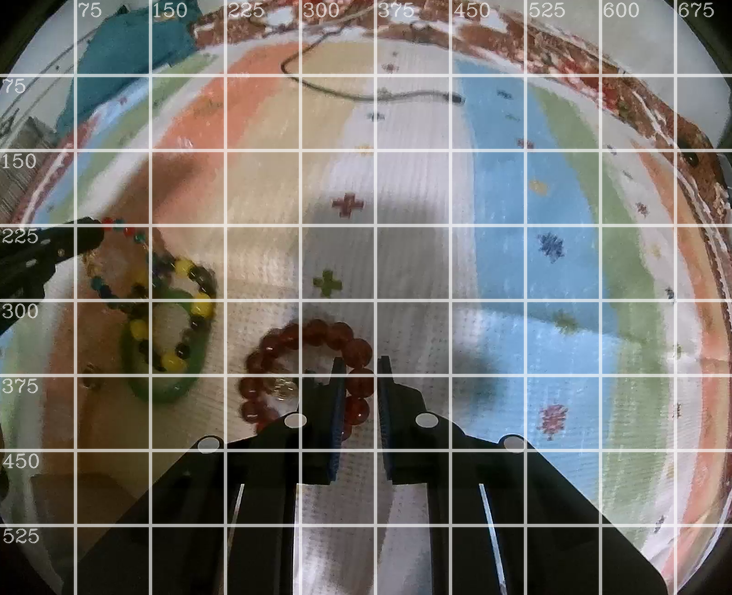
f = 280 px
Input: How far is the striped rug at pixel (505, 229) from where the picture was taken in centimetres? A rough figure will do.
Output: ~17 cm
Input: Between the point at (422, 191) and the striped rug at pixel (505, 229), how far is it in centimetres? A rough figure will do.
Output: ~6 cm
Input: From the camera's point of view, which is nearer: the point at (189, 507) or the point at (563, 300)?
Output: the point at (189, 507)
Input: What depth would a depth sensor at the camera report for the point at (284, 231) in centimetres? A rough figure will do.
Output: ~17 cm
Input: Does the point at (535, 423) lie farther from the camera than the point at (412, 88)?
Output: no
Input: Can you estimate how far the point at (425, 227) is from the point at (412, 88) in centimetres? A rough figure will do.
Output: ~19 cm
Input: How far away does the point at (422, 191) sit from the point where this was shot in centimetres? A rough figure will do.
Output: ~18 cm
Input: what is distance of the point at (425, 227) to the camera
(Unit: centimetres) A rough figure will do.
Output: ~17 cm
